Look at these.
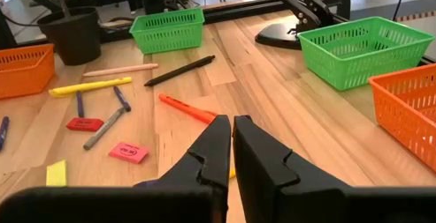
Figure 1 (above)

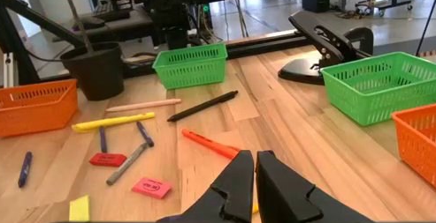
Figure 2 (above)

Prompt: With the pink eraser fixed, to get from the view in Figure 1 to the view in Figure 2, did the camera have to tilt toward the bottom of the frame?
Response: No

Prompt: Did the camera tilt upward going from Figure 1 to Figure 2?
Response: Yes

